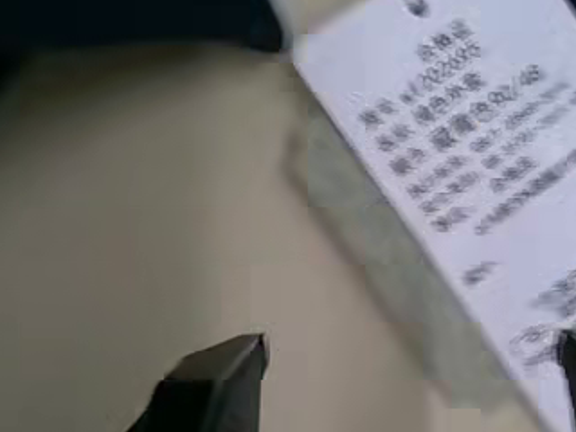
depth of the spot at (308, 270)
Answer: 14.7 cm
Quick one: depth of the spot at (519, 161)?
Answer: 14.8 cm
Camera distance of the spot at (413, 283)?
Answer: 14.6 cm
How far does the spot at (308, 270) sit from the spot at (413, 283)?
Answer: 2.2 cm
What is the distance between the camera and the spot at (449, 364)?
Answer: 14.4 cm
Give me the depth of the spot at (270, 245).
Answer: 14.8 cm
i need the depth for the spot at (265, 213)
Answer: 14.9 cm
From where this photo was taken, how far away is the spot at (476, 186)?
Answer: 14.8 cm
